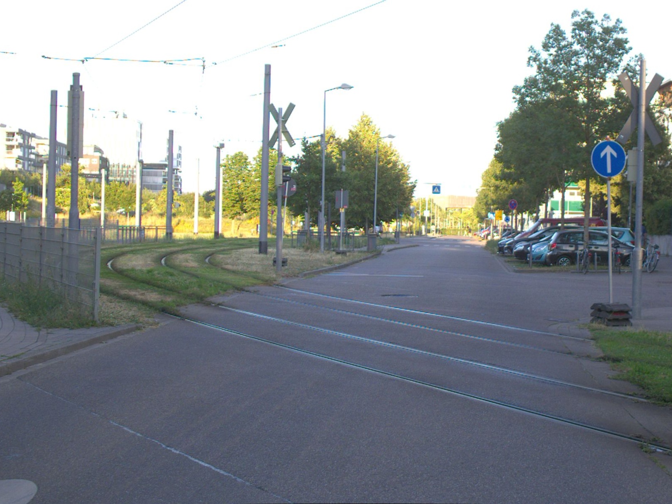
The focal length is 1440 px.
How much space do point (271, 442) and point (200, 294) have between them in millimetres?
17181

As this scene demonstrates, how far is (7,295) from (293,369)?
1091cm

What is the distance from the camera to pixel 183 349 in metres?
16.7

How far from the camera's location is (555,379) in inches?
576

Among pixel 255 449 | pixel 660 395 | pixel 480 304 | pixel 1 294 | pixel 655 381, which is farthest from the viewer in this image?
pixel 480 304

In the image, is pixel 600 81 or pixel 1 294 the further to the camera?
pixel 600 81

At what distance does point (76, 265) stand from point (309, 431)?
11770 millimetres

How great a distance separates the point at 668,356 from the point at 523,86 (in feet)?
115

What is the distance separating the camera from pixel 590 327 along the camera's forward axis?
876 inches

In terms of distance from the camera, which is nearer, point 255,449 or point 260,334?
point 255,449

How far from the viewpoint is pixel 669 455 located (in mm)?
9790

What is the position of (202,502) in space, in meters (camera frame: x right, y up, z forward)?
(-0.73, -1.36, 7.87)

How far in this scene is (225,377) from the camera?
13.8m

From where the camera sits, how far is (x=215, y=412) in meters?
11.4

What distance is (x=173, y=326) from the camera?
1998 cm

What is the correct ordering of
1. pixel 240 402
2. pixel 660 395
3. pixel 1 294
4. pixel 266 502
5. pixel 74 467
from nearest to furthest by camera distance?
pixel 266 502 < pixel 74 467 < pixel 240 402 < pixel 660 395 < pixel 1 294

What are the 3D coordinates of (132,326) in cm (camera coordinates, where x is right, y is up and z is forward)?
(-266, -97, 1884)

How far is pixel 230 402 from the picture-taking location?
12.0m

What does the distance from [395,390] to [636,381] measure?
279 centimetres

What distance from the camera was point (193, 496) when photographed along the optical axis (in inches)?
316

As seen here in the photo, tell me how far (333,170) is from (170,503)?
187 feet

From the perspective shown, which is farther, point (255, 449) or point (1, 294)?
point (1, 294)

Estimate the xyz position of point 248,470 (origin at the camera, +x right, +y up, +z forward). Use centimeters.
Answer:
(-55, -134, 892)
